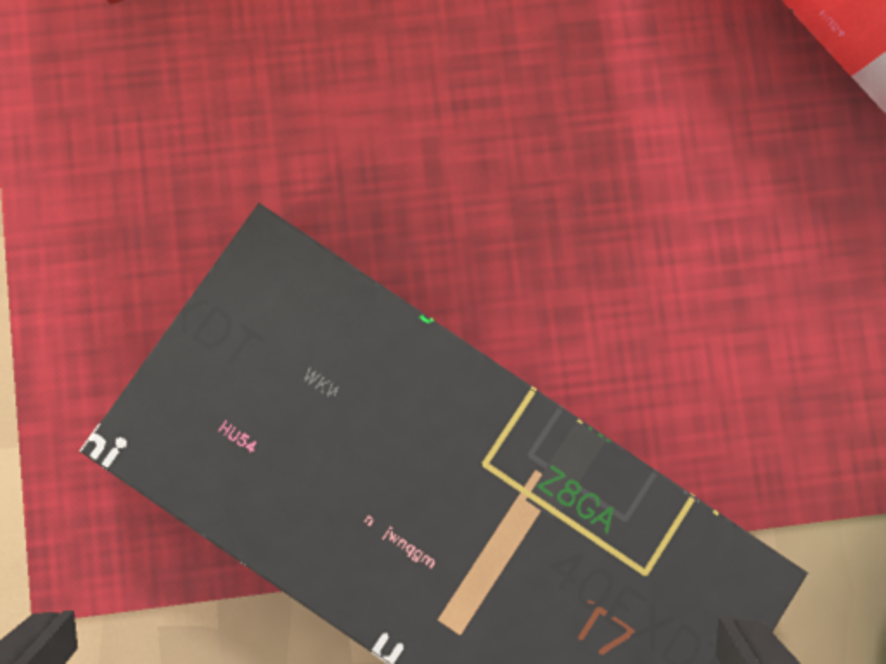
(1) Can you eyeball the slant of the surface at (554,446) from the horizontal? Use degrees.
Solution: about 0 deg
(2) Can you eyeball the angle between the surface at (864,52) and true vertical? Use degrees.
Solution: about 0 deg
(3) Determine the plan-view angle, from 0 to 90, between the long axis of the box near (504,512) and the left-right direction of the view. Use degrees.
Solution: about 34 deg
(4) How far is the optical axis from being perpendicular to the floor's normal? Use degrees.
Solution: about 85 deg
